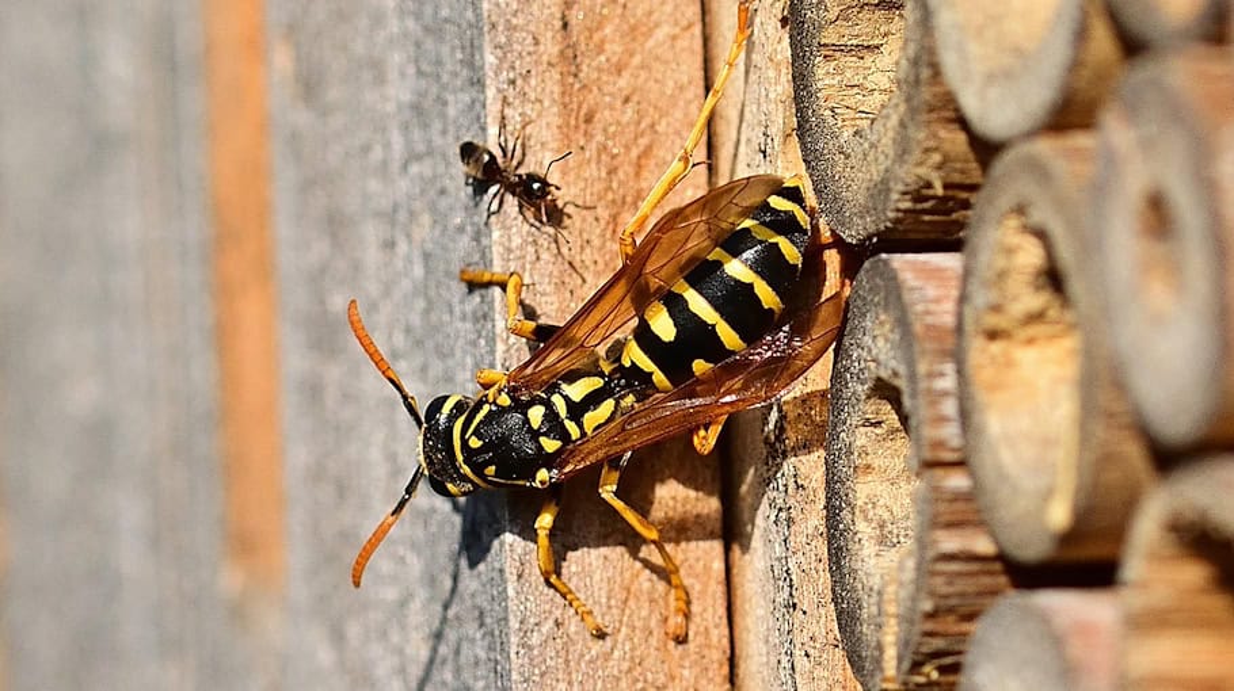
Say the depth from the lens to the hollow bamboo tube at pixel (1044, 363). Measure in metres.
The depth is 0.076 m.
